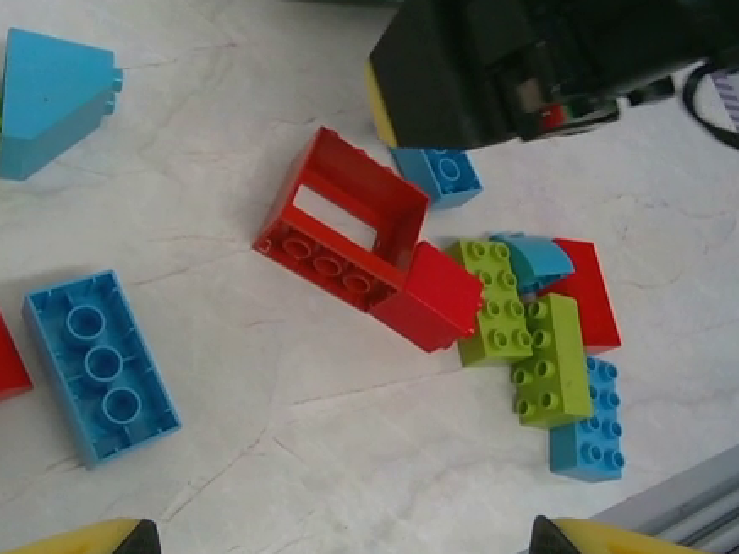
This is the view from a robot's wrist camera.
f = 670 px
If I tell someone standing where the camera is to look left of the lime green brick at column 550, row 382 to find the blue brick at column 110, row 391, is that correct advice?

Yes

Would shoving the lime green brick at column 550, row 382 leftward bring it closer to the middle of the picture?

Yes

